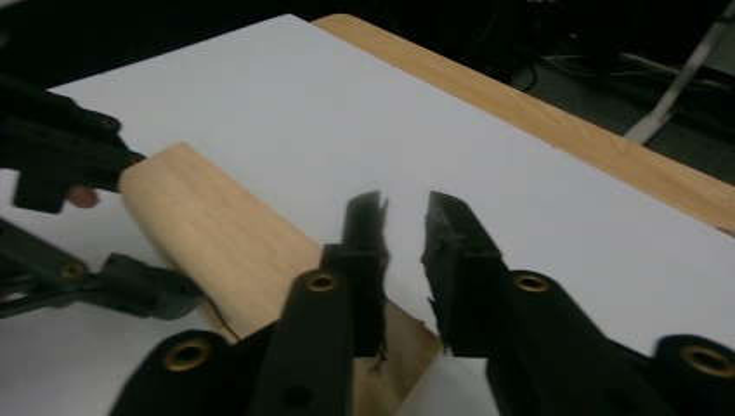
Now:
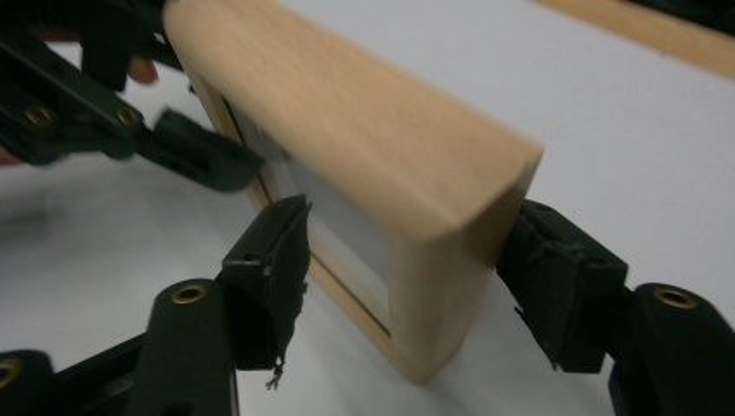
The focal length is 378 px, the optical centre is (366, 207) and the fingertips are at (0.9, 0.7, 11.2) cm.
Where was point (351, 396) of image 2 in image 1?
out of view
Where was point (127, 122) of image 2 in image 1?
[71, 275]
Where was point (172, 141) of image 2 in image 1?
[120, 287]
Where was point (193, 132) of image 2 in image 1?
[141, 273]
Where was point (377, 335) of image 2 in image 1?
out of view
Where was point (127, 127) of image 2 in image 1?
[71, 280]
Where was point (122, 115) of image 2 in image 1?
[66, 271]
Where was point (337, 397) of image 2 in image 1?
out of view
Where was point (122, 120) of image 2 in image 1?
[66, 275]
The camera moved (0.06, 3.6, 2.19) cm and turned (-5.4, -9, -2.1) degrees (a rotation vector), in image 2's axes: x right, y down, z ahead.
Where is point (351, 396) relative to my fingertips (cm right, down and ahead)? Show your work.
Same point in image 1: out of view, so can't triangulate
Depth by eye ≈ 15.9 cm
Right of the camera = (x - centre x) * depth / focal length = (351 - 366) * 15.9 / 378 = -0.6 cm
Down from the camera = (y - centre y) * depth / focal length = (396 - 207) * 15.9 / 378 = 8.0 cm
Offset = (right, down, depth) - fingertips = (-0.6, 8.0, 15.9) - (0.9, 0.7, 11.2) = (-1.5, 7.3, 4.7) cm
If I closed now, would that point be between the fingertips? no
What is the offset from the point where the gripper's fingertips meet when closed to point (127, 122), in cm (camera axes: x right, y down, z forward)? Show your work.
Same point in image 1: (71, 275)
Lens distortion: small
Corrected for the turn = (71, 275) rotated by (5.4, 9, 2.1) degrees = (158, 225)
Shift in y = 225 - 122 = 103 px
Pixels from centre = 225 - 207 = 18 px
Depth = (focal length * move down - pixels from centre * move ahead) / shift = (378 * 3.6 - 18 * 2.19) / 103 = (1360.8 - 39.42) / 103 = 1321.38 / 103 = 12.8 cm
Right of the camera = (x - centre x) * depth / focal length = (127 - 366) * 12.8 / 378 = -8.1 cm
Down from the camera = (y - centre y) * depth / focal length = (122 - 207) * 12.8 / 378 = -2.9 cm
Offset = (right, down, depth) - fingertips = (-8.1, -2.9, 12.8) - (0.9, 0.7, 11.2) = (-9.0, -3.6, 1.6) cm
If I closed now, would that point be between the fingertips? no
